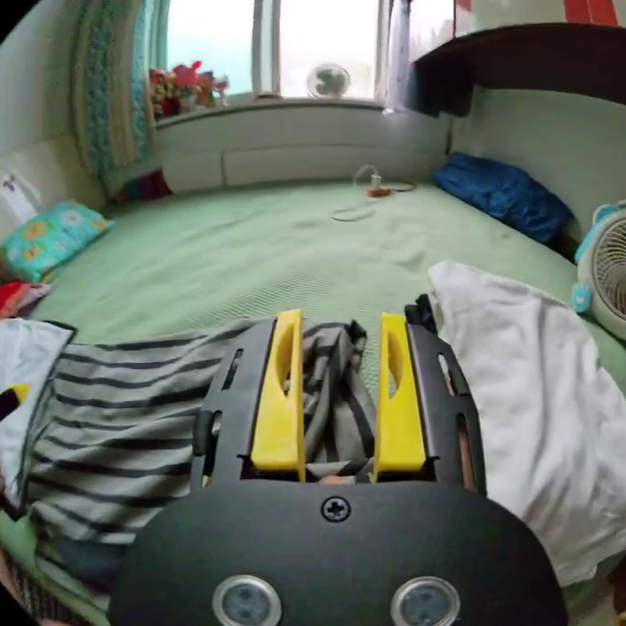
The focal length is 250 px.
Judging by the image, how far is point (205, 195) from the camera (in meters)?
1.02

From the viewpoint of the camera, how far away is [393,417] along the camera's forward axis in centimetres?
6.7

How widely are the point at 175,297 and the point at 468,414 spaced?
1.464 ft

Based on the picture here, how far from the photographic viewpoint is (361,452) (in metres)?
0.17

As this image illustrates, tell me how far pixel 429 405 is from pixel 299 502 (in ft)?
0.16

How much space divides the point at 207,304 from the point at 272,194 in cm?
71.9

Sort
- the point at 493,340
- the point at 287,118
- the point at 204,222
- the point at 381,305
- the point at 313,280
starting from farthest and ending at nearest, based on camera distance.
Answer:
1. the point at 287,118
2. the point at 204,222
3. the point at 313,280
4. the point at 381,305
5. the point at 493,340

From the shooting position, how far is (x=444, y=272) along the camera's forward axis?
9.07 inches

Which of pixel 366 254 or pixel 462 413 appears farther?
pixel 366 254

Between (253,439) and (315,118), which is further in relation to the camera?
(315,118)

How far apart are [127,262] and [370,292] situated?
60.4 cm

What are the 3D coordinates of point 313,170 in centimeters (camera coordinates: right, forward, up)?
(-1.6, 113.0, 71.0)

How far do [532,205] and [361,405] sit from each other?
0.85 meters

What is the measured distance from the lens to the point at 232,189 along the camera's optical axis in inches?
41.22

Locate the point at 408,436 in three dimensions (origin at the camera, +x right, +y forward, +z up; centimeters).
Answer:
(2.6, 6.1, -3.5)

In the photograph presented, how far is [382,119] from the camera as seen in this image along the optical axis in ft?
3.20

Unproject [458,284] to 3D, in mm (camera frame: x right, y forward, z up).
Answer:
(139, 211, 29)

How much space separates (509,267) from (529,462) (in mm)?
479

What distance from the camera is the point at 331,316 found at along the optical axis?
1.081 feet

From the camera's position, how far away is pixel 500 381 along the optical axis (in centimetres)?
14.4

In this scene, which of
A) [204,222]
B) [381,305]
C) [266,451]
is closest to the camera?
[266,451]

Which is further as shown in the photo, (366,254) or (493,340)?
(366,254)

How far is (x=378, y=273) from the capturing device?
1.348 feet
